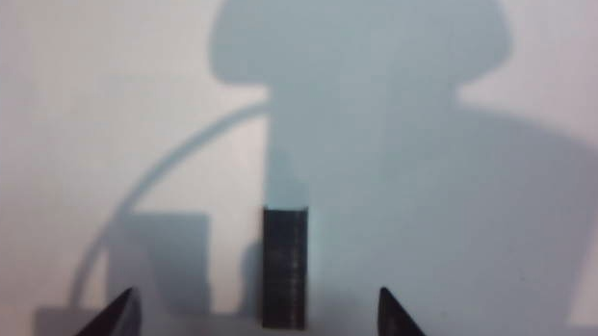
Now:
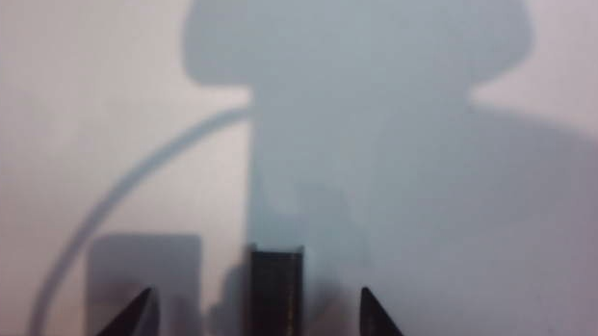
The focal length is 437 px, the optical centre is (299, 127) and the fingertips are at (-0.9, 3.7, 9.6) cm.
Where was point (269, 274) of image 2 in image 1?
[278, 229]
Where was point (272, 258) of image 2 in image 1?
[280, 215]
